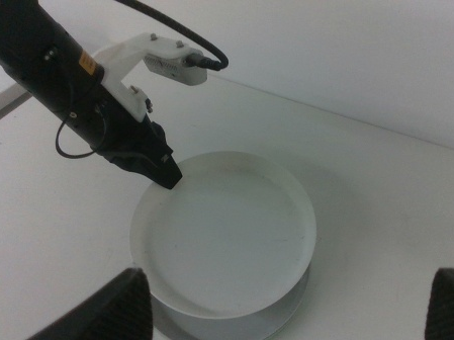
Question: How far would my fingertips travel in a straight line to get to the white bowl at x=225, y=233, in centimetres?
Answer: 40.3 centimetres

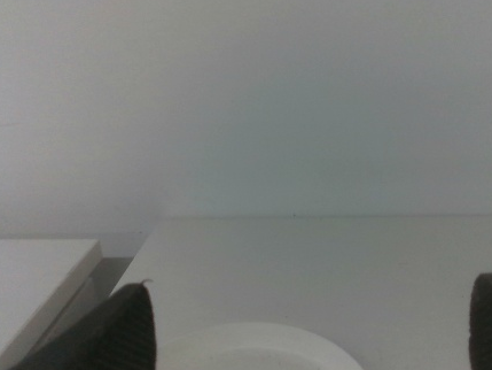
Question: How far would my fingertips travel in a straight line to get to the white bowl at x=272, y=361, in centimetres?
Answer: 31.0 centimetres

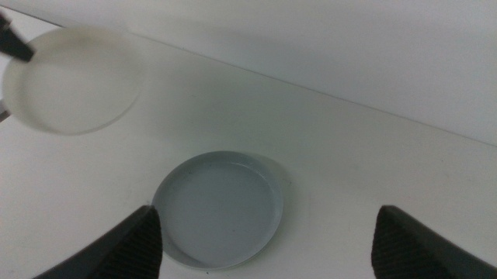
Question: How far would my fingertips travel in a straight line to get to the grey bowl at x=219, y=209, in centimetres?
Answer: 39.9 centimetres

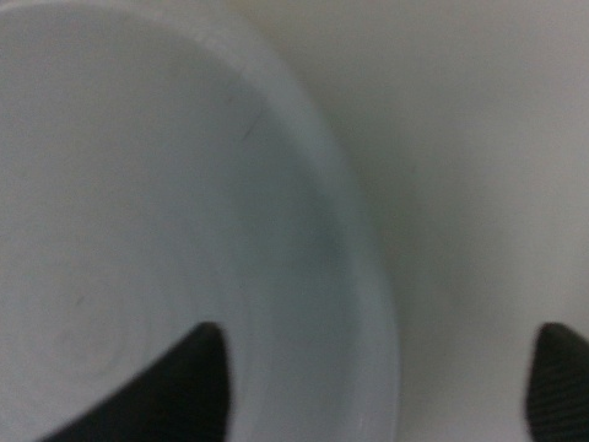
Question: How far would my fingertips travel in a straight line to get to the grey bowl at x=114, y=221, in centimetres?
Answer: 9.5 centimetres

